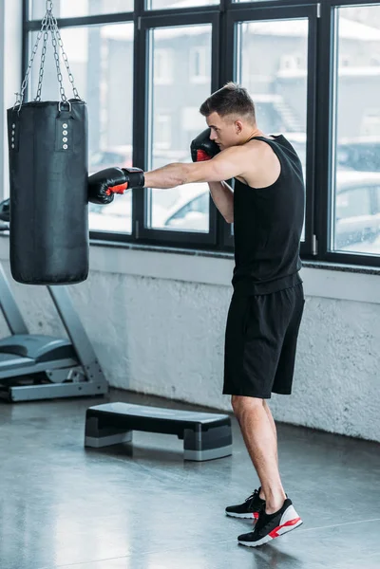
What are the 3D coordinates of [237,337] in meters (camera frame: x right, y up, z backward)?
(0.17, -0.19, -5.03)

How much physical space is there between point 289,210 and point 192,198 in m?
3.27

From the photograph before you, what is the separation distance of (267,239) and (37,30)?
195 inches

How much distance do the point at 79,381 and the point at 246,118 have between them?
11.6ft

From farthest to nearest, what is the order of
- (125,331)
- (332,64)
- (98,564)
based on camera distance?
(125,331)
(332,64)
(98,564)

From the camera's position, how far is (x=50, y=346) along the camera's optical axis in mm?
8217

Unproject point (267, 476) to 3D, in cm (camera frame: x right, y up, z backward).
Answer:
(28, -70, -494)

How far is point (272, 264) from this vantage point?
4993 mm

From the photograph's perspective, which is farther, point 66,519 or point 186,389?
point 186,389

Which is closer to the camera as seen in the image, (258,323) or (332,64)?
(258,323)

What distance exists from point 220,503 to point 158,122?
11.3 ft

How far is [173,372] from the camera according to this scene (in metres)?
8.14

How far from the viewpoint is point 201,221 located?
811 cm

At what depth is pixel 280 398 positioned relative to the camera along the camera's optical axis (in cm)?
737

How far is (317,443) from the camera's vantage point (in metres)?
6.85

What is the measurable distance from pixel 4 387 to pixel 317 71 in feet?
8.73

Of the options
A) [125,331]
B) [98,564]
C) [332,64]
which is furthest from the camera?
[125,331]

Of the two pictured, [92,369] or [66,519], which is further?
[92,369]

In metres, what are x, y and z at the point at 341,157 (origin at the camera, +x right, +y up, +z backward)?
(0.80, 0.67, -7.15)

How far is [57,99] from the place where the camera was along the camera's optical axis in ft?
31.3

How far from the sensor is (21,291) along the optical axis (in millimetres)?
9425

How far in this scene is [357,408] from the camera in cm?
692

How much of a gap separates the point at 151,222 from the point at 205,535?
3729 mm
